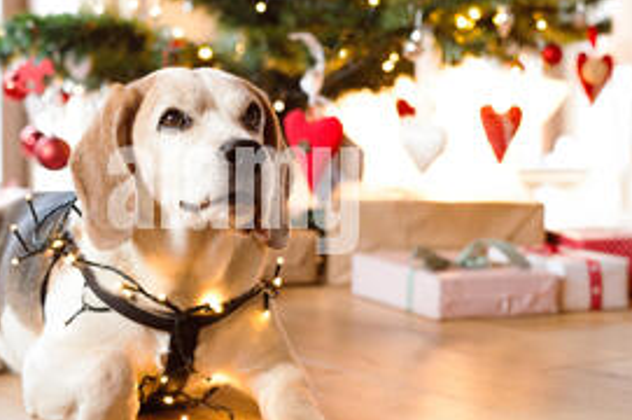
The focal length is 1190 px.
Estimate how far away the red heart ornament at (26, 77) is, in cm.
282.7
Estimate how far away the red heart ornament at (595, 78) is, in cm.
274.0
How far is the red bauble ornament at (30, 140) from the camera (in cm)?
259.0
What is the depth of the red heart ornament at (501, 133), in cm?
239.5
